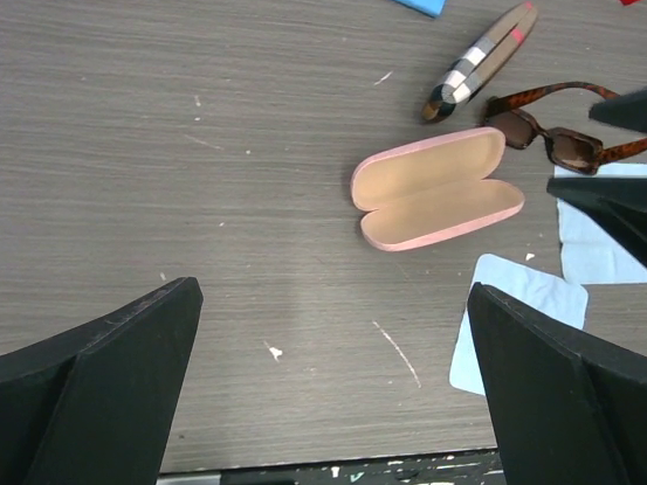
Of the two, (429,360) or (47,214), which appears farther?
(429,360)

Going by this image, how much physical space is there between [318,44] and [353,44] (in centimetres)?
3.7

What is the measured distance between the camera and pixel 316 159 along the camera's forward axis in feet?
1.465

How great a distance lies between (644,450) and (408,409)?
1.310 feet

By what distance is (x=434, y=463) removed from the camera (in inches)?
17.21

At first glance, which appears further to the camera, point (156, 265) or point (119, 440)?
point (156, 265)

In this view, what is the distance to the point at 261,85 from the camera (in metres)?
0.444

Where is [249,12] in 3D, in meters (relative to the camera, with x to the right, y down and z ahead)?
(-0.073, -0.227, 0.449)

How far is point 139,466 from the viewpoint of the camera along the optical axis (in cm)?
10.7

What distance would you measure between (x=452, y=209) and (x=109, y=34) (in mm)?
361

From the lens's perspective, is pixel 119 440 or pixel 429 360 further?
pixel 429 360

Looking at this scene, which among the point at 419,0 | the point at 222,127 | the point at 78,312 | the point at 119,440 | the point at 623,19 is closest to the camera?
the point at 119,440

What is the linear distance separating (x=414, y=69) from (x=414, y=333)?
10.71 inches

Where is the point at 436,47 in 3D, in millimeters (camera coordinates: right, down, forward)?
(121, -209, 480)

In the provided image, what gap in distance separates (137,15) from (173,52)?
0.047m

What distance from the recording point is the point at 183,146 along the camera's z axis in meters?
0.426

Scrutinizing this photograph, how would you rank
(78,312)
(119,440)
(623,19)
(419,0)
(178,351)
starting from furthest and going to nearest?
1. (623,19)
2. (419,0)
3. (78,312)
4. (178,351)
5. (119,440)

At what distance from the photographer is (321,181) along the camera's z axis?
1.461 ft

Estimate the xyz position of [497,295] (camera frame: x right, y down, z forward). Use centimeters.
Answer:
(4.9, 1.5, 12.6)

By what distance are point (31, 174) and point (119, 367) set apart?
1.249 ft

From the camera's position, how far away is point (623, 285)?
49.2cm

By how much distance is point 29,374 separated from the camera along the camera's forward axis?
0.238 feet

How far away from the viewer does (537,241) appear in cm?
47.9
